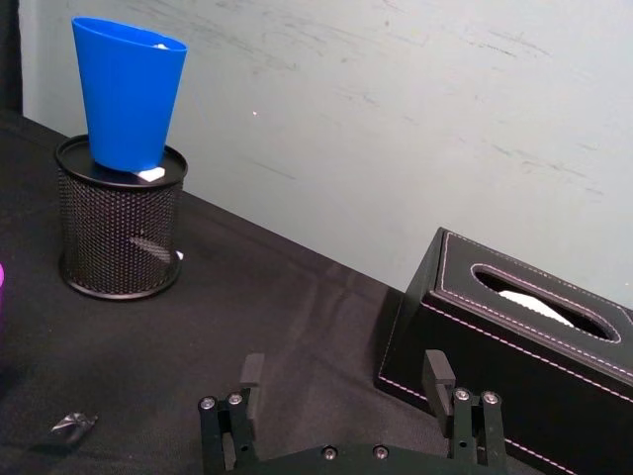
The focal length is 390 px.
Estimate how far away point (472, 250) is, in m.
0.329
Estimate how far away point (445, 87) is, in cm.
60.6
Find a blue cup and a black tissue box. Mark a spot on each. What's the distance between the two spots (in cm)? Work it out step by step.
Blue cup: pixel (130, 94), depth ≈ 22.3 cm
Black tissue box: pixel (514, 346), depth ≈ 24.4 cm
Difference in the image plane ≈ 27.8 cm
Depth difference = 24.4 − 22.3 = 2.1 cm
Total distance = √(difference in the image plane² + depth difference²) = √(27.8² + 2.1²) = 27.9 cm
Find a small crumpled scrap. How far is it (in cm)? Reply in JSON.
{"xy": [74, 425], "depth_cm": 20.5}
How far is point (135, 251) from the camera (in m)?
0.271
